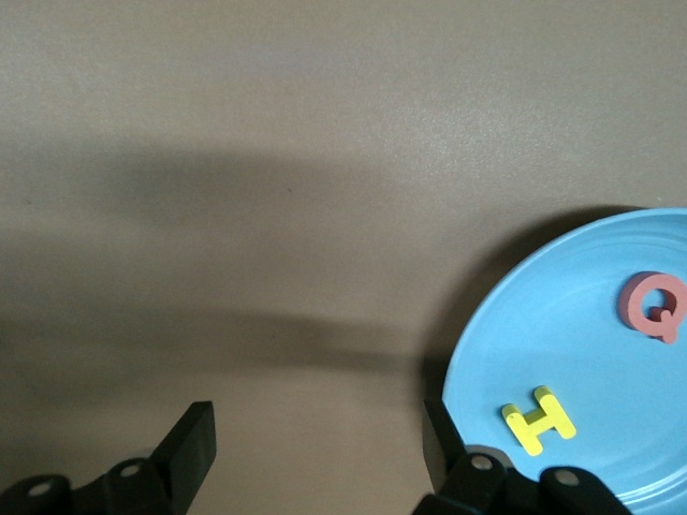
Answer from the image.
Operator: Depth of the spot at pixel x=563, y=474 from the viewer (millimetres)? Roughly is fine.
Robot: 99 mm
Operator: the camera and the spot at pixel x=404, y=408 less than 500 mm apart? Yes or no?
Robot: Yes
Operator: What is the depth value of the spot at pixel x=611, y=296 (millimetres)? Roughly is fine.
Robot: 213 mm
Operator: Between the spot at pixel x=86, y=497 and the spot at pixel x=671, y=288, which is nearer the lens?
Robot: The spot at pixel x=86, y=497
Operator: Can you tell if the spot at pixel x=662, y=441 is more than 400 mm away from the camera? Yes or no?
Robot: No
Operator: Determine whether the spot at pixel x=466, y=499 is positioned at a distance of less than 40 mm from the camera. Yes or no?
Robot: No
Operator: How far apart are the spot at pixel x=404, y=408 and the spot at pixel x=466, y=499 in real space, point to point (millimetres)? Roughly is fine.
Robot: 143 mm
